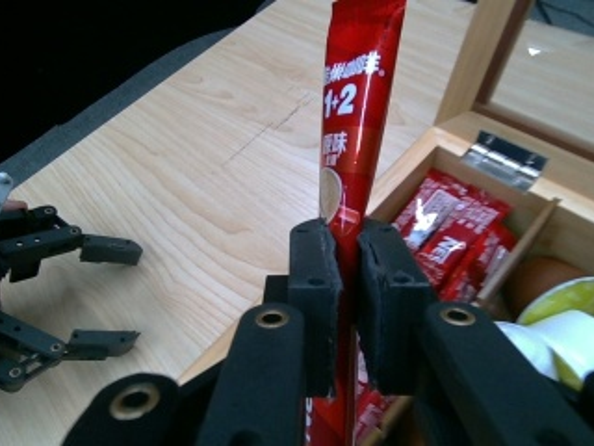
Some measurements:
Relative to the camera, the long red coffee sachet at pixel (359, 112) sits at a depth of 3.5 in.
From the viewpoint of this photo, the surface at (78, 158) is 15.6 in away.
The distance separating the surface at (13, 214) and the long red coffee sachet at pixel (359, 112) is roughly 10.3 in.
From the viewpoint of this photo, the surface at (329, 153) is 3.7 in away.
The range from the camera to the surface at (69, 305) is 12.0 in.
